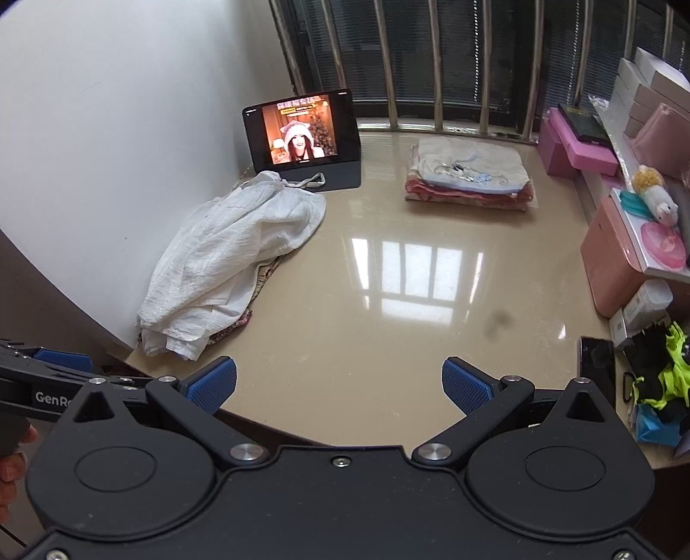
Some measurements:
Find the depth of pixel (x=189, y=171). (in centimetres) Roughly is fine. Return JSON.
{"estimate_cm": 66}
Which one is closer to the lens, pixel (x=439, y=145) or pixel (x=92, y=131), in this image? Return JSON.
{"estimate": "pixel (x=92, y=131)"}
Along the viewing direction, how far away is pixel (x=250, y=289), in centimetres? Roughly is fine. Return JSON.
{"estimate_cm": 57}
